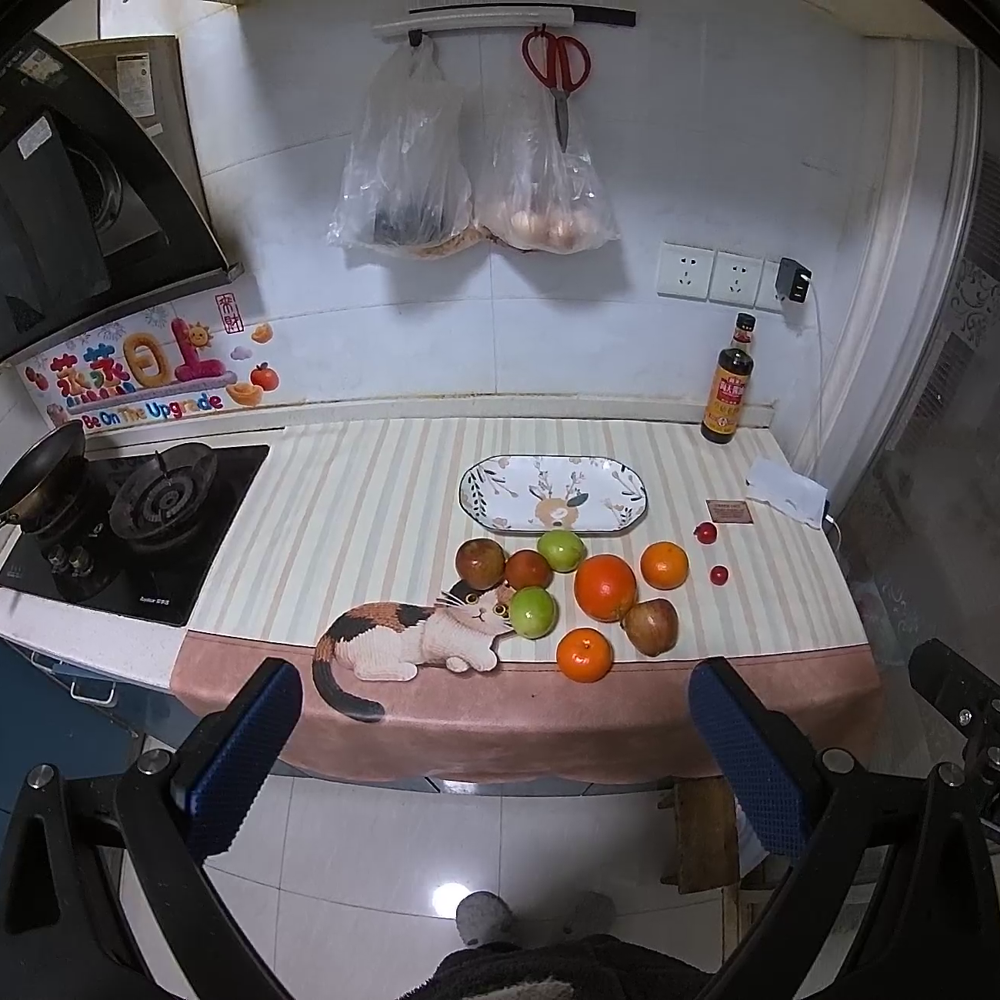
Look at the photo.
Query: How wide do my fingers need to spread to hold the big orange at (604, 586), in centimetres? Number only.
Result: 7.8
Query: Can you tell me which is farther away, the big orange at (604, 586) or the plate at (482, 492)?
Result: plate
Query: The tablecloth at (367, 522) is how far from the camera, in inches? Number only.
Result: 27.2
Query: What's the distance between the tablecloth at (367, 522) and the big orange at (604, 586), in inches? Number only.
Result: 14.3
